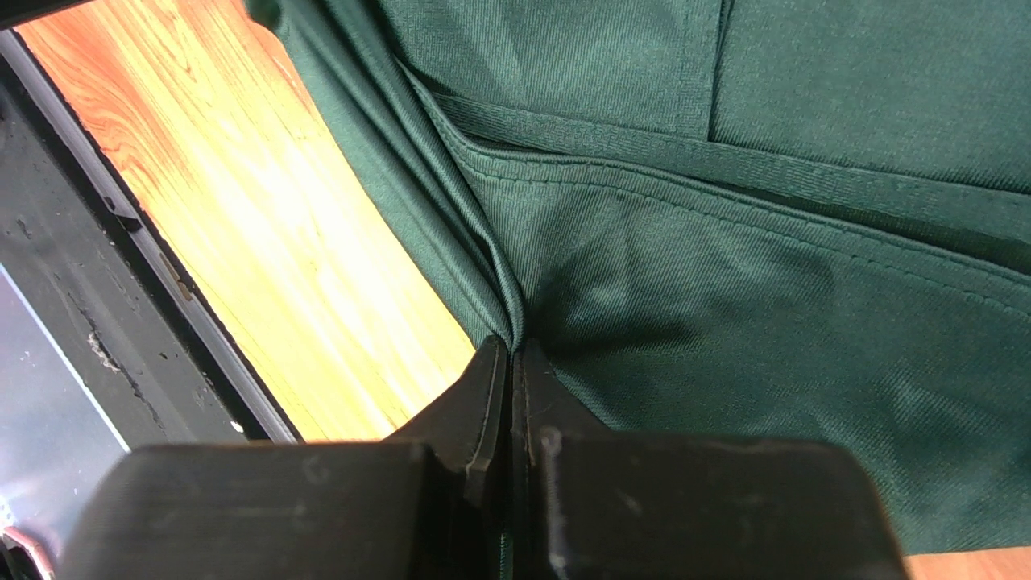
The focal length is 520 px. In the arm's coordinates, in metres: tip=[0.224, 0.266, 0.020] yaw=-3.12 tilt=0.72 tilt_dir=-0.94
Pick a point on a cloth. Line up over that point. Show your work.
Cloth: at (699, 186)
Going straight down, the gripper lands at: (517, 339)
Error right in the picture: about 0.048 m
Error up in the picture: about 0.048 m
Picture right, in the arm's axes = (cos(yaw), sin(yaw)) = (cos(-3.12), sin(-3.12)) = (-1.000, -0.022)
Picture up, in the arm's axes = (-sin(yaw), cos(yaw)) = (0.022, -1.000)
Move = error right * picture right + error up * picture up = 0.048 * (-1.000, -0.022) + 0.048 * (0.022, -1.000) = (-0.047, -0.049) m
Goal = tip + move = (0.224, 0.266) + (-0.047, -0.049) = (0.177, 0.217) m
Length of the move = sqrt((-0.047)^2 + (-0.049)^2) = 0.068 m
Already lined up (within 0.02 m)? 0.068 >= 0.02, so no
